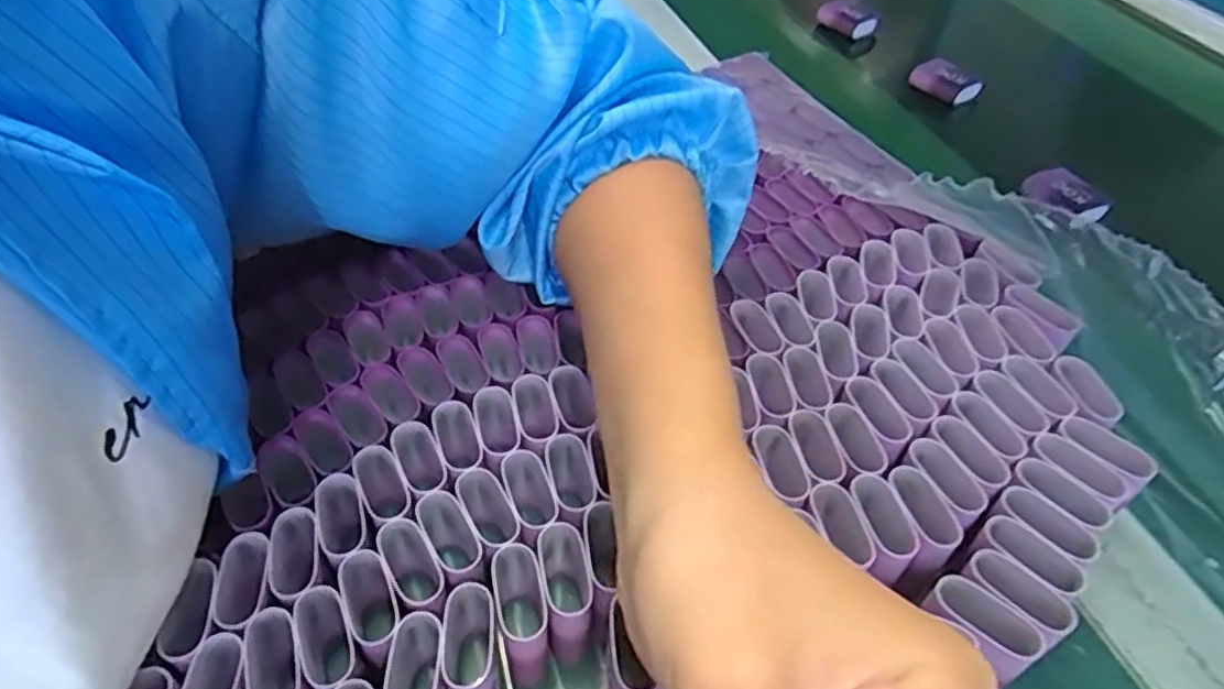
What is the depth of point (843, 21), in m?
0.63
